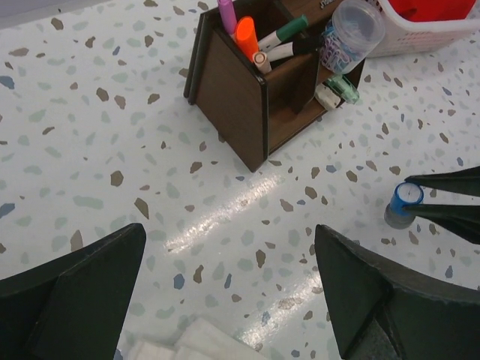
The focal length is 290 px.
For the fingertips to be even with the dark brown wooden compartmented organizer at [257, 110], the arm must advance 160 mm.
Horizontally, the orange highlighter is offset from the gripper to the right.
Ignoring sideways offset, the orange highlighter is ahead of the fingertips along the gripper's axis by 182 mm.
With the gripper as reference, the dark brown wooden compartmented organizer sits to the right.
